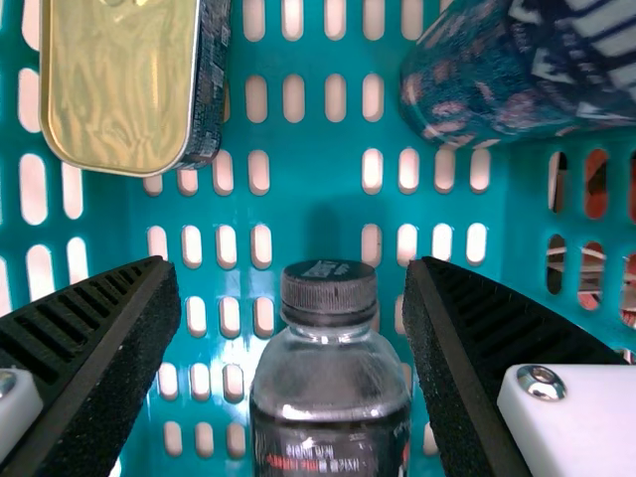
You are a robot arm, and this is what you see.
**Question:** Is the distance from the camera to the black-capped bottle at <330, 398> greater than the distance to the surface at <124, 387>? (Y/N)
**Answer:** Y.

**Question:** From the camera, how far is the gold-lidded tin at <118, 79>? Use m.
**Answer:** Close to 0.137 metres.

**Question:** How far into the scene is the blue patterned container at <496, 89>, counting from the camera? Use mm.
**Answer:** Approximately 103 millimetres.

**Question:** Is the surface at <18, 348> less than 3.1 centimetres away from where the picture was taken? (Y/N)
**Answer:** N.

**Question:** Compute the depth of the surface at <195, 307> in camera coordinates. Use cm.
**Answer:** The depth is 20.3 centimetres.

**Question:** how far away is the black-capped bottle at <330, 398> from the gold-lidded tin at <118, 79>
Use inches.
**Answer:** It comes to 5.4 inches.

